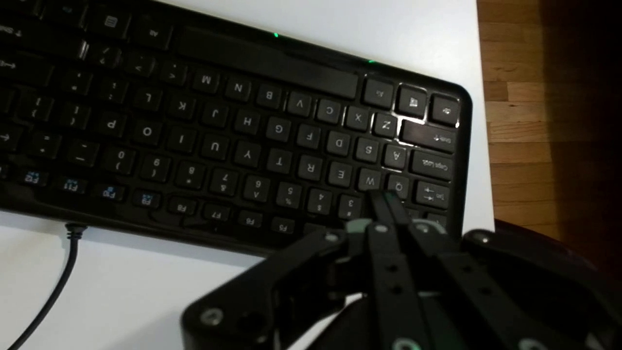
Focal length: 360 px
**Question:** need distance the point at (154, 131) to the keyboard at (248, 122)
Reply in plain English.
**Answer:** Around 2.1 inches, point to point.

**Question:** How much further from the camera does the point at (312, 23) appear to be than the point at (76, 210)? Reply in plain English.
**Answer:** About 2.2 inches further away.

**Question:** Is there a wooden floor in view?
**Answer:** Yes, a wooden floor is visible on the right.

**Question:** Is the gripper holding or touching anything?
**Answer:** The gripper's tip is at the keyboard's keys and may be touching them, but it isn't clearly gripping anything.

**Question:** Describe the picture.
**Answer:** A black robot gripper reaches over a black keyboard, seen upside down on a white table, with a wooden floor to the right.

**Question:** I'd like the distance from the camera to the point at (175, 197). Reply in plain English.
**Answer:** The point at (175, 197) sits about 7.8 inches away.

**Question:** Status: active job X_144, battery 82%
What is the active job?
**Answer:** The active job is X_144.

**Question:** How far into the scene is the keyboard at (248, 122), counting from the camera? Reply in plain English.
**Answer:** 8.3 inches from the camera.

